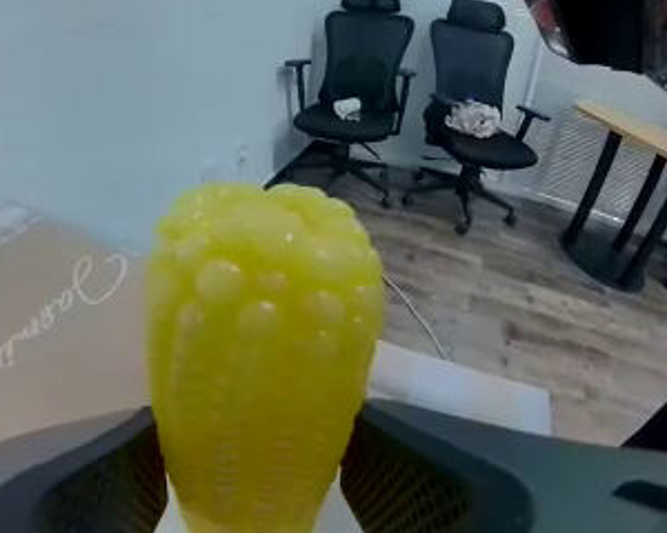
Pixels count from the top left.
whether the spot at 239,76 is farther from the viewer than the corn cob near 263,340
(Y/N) Y
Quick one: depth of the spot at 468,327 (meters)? 1.314 meters from the camera.
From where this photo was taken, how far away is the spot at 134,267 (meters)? Maybe 0.259 meters.
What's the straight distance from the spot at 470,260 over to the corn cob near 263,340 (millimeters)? Roughly 1688 millimeters.
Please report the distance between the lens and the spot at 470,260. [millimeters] Roughly 1617 millimeters.
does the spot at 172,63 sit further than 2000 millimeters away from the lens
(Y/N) N
